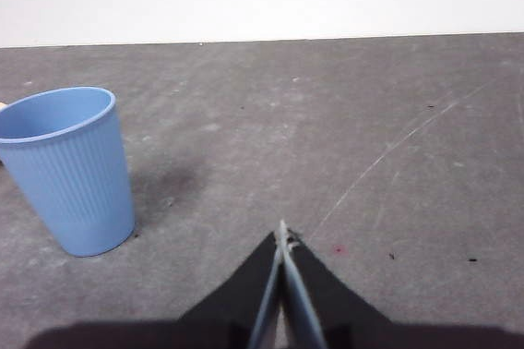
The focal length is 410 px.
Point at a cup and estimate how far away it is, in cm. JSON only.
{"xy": [67, 173], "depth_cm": 23.4}
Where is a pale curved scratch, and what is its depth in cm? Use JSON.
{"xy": [410, 134], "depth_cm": 42.4}
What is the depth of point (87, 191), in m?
0.25
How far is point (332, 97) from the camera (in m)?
0.52
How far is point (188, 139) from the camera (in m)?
0.45
